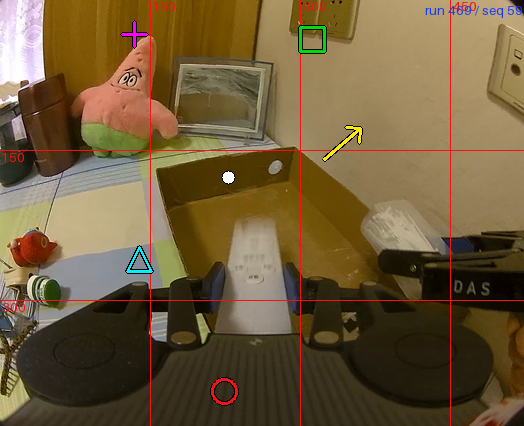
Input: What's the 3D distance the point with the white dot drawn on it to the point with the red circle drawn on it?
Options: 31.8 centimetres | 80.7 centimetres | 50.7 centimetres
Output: 31.8 centimetres
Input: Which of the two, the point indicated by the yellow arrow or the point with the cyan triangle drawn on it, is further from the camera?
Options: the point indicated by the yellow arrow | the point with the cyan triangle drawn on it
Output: the point indicated by the yellow arrow
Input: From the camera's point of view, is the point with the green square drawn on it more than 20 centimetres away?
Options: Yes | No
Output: Yes
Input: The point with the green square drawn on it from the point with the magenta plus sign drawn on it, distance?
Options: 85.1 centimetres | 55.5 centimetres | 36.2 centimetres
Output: 36.2 centimetres
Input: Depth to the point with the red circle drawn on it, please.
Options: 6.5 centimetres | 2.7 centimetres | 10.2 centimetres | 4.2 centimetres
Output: 4.2 centimetres
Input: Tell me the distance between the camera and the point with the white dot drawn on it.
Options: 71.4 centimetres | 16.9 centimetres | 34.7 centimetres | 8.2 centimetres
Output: 34.7 centimetres
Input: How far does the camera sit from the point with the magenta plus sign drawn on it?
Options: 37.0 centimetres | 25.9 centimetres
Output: 37.0 centimetres
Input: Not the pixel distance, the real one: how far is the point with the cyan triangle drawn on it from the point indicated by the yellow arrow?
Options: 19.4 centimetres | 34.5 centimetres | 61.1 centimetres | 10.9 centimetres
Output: 34.5 centimetres
